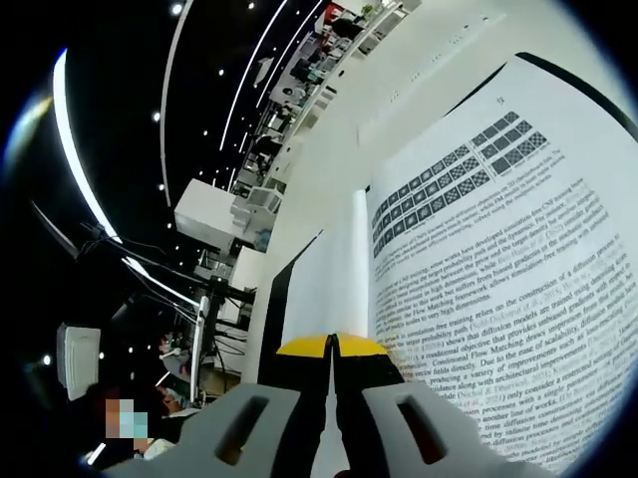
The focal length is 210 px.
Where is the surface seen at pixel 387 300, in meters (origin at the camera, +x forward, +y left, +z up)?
(0.109, -0.033, -0.031)

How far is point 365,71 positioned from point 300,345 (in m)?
0.646

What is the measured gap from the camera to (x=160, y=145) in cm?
225.5

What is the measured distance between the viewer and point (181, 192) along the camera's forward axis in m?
3.932

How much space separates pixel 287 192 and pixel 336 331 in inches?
23.59

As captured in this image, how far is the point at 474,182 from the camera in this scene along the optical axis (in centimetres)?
8.3

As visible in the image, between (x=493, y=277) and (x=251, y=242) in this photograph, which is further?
(x=251, y=242)

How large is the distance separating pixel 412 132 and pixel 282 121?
555.0cm

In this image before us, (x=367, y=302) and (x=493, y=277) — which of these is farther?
(x=367, y=302)

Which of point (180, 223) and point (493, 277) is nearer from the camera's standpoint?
point (493, 277)

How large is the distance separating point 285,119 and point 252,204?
2804mm

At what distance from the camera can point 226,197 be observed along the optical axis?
420.9 cm

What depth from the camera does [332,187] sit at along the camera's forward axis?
29.7cm

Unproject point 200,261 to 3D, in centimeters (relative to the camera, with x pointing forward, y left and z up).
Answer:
(462.2, 320.4, -46.2)

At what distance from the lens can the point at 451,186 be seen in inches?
3.76

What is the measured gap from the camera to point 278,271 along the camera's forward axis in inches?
15.81

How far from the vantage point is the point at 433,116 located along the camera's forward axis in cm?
14.0
